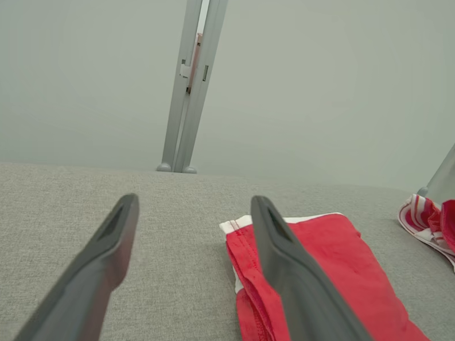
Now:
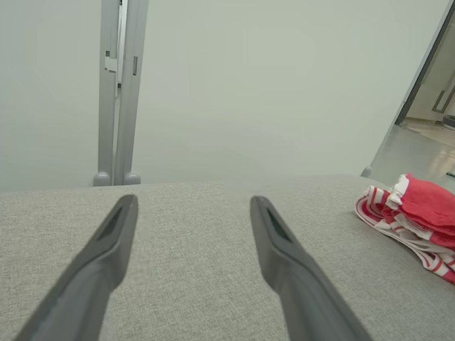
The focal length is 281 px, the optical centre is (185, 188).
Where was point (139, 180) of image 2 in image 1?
[195, 174]
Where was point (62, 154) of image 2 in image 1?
[134, 145]
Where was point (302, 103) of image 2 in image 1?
[359, 117]
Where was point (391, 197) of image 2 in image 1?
[434, 206]
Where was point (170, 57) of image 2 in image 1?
[236, 67]
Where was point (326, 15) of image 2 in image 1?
[391, 34]
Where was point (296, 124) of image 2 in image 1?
[351, 137]
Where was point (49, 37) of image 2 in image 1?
[137, 46]
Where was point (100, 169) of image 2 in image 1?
[163, 161]
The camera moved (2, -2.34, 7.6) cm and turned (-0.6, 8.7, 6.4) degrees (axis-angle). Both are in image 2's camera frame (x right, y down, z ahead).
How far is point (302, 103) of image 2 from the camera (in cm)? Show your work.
In image 1: (359, 117)
Lens distortion: small
Corrected for the turn = (359, 117) rotated by (0.6, -8.7, -6.4) degrees = (297, 104)
Parallax in x = 297 - 302 = -5 px, too small to triangulate
Depth ≈ 80.0 cm
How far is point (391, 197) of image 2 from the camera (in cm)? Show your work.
In image 1: (434, 206)
Lens distortion: too large to triangulate
Depth ≈ 33.4 cm
